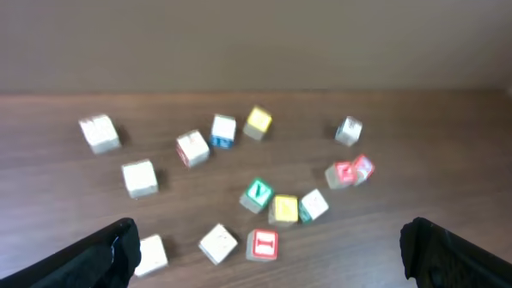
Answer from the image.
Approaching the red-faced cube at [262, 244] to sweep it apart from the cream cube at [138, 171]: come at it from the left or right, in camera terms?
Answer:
Left
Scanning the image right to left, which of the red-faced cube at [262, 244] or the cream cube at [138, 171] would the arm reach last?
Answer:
The cream cube
